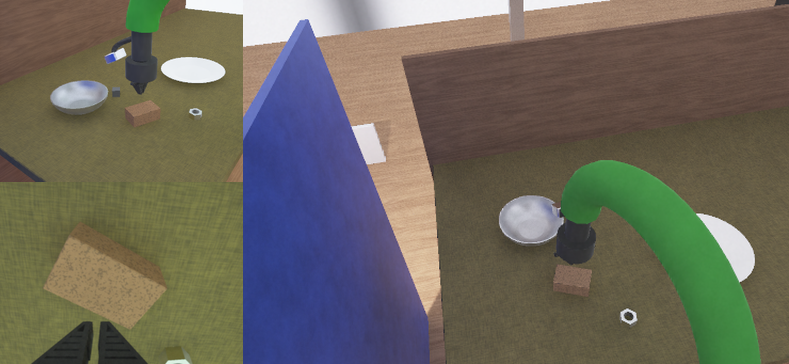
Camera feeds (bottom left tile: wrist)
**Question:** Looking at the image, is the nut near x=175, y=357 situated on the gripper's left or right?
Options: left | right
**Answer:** right

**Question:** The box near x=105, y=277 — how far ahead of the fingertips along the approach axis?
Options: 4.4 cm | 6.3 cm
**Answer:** 4.4 cm

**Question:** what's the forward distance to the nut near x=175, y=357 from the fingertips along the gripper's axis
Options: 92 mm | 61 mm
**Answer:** 61 mm

